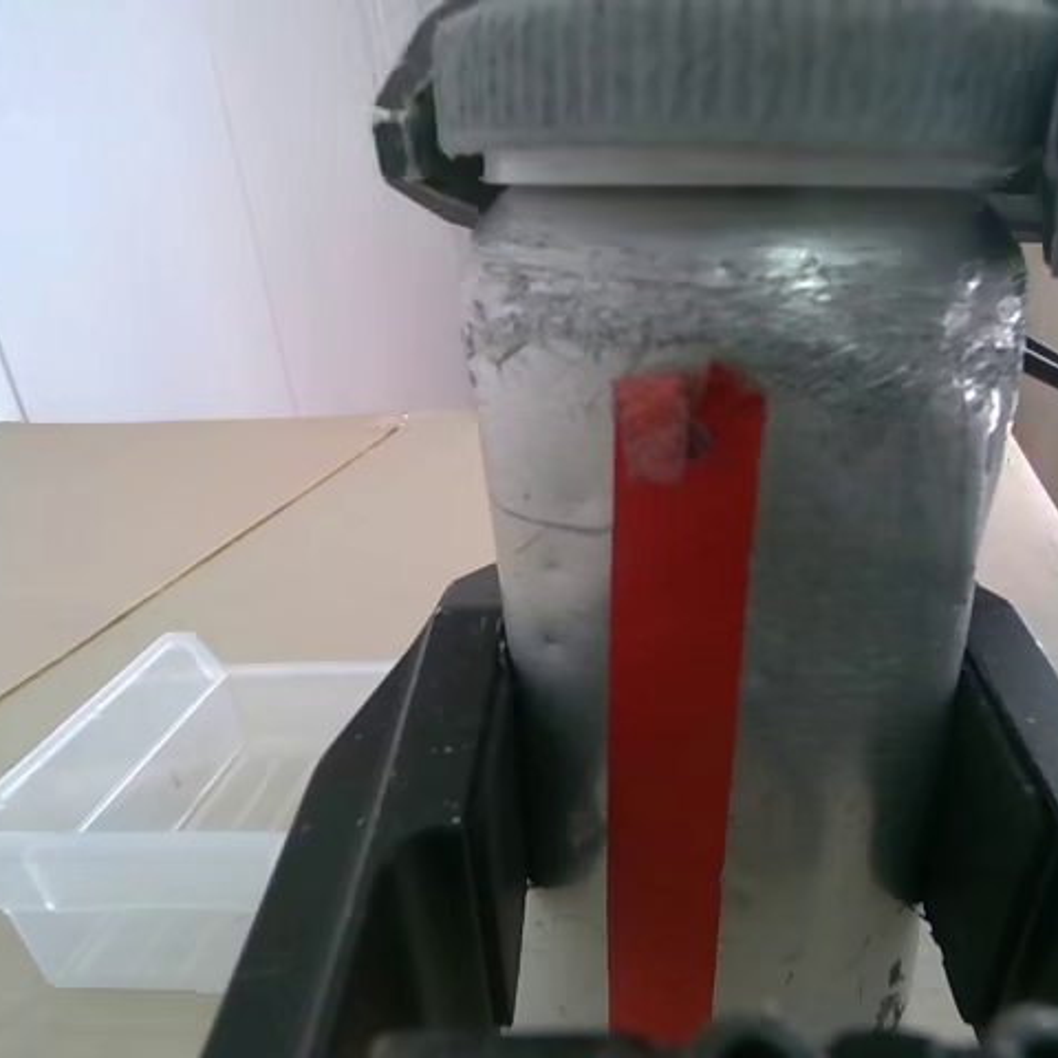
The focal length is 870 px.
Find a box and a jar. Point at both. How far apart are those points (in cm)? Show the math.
Box: at (168, 807), depth ≈ 24.6 cm
Jar: at (838, 594), depth ≈ 6.1 cm
Difference across the image ≈ 16.5 cm
Depth difference = 24.6 - 6.1 = 18.5 cm
Straight-line distance = sqrt(difference across the image^2 + depth difference^2) = sqrt(16.5^2 + 18.5^2) = 24.8 cm
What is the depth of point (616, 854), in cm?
6.8
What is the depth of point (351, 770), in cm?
6.4
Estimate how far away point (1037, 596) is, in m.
0.35
